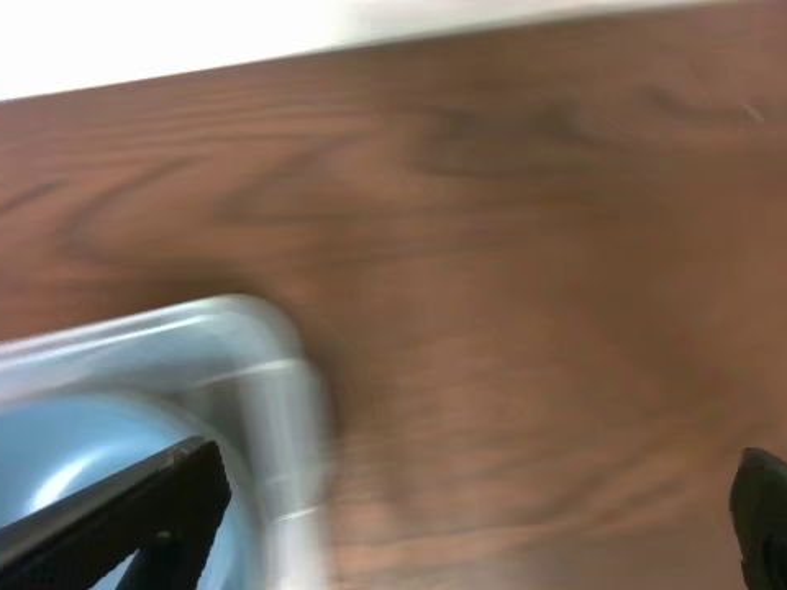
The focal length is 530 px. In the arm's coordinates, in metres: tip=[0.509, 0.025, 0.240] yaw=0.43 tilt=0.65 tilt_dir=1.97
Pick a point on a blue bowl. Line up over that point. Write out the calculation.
Blue bowl: pixel (46, 448)
Spot straight below the gripper: (460, 433)
Offset right in the image ≈ -0.240 m
Offset up in the image ≈ -0.011 m
Image right, in the arm's axes = (cos(yaw), sin(yaw)) = (cos(0.43), sin(0.43)) = (0.909, 0.417)
Image up, in the arm's axes = (-sin(yaw), cos(yaw)) = (-0.417, 0.909)
Move = offset right × image right + offset up × image up = -0.240 × (0.909, 0.417) + (-0.011) × (-0.417, 0.909) = (-0.214, -0.110) m
Goal = tip + move = (0.509, 0.025) + (-0.214, -0.110) = (0.295, -0.085) m
Length of the move = √((-0.214)² + (-0.110)²) = 0.241 m
Lined up to begin with (within 0.02 m)? 0.241 ≥ 0.02, so no
